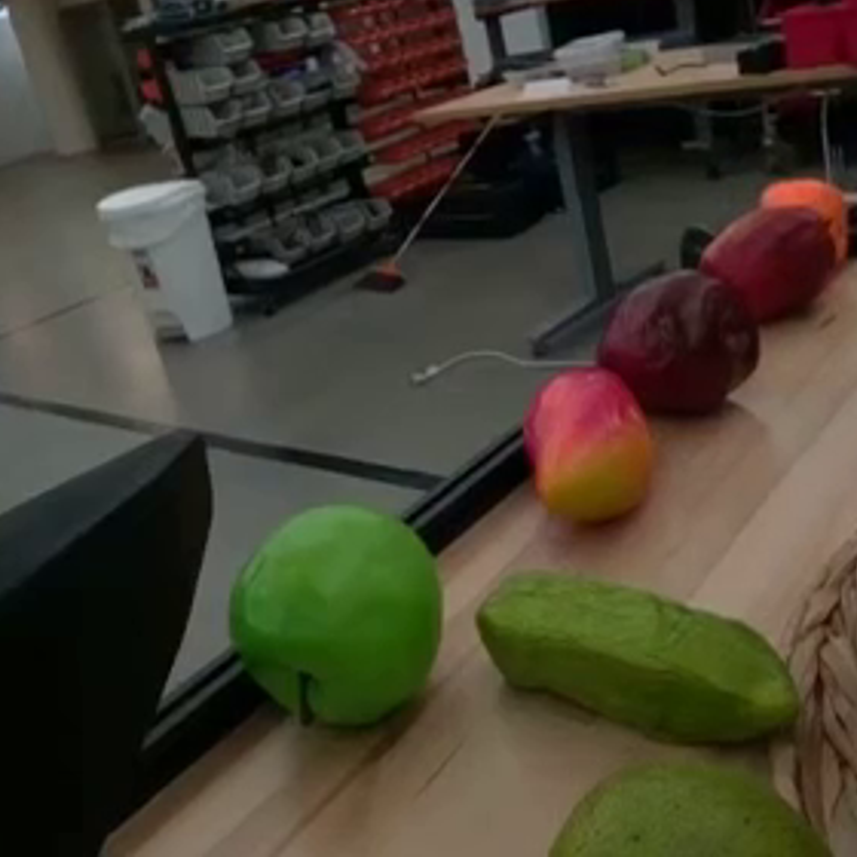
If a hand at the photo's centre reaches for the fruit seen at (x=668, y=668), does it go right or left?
right

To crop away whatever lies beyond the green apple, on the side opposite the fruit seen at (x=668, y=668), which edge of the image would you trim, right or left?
left

